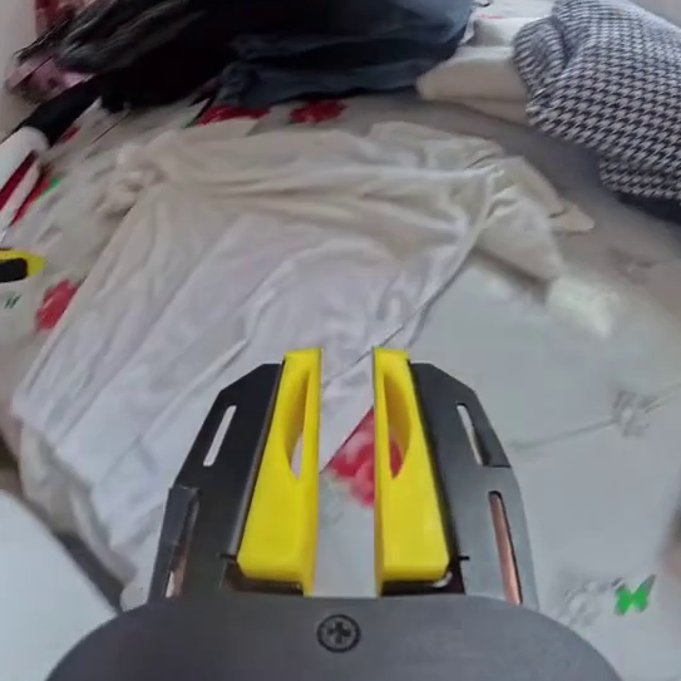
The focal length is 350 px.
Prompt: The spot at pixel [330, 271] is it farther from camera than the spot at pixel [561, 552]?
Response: Yes.

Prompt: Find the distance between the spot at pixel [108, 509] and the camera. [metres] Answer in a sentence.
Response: The camera's distance to the spot at pixel [108, 509] comes out to 0.230 m.

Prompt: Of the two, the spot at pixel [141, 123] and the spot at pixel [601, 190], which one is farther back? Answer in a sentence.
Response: In this photo, of the spot at pixel [141, 123] and the spot at pixel [601, 190], the more distant one is the spot at pixel [141, 123].

